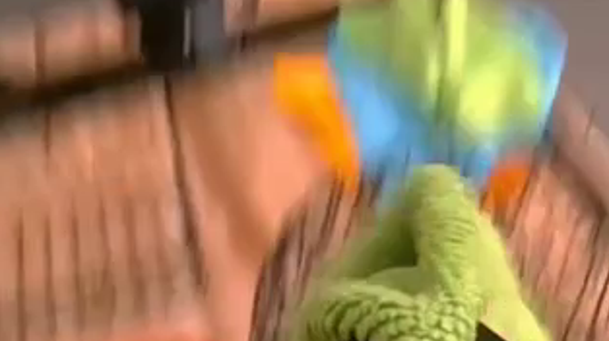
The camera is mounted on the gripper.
Query: Is the spot at pixel 598,227 nearer than 40 centimetres to the camera or not? Return a boolean.
Result: False
Query: Of the spot at pixel 272,20 and the spot at pixel 594,49, which has the smaller depth?
Result: The spot at pixel 272,20
Query: From where this photo was taken, how far away is the spot at pixel 575,318?
Result: About 55.8 centimetres
Query: what's the real distance the spot at pixel 594,49 to the spot at pixel 575,318
Result: About 183.8 centimetres
Query: What distance is the spot at pixel 466,272 from the camera at?
Result: About 9.8 centimetres
Query: Is the gap between the camera and the spot at pixel 423,291 smaller than 5 centimetres? Return a boolean.
Result: False
Query: What is the Euclidean distance between the spot at pixel 148,252 and the spot at pixel 598,227?
Result: About 47.1 centimetres
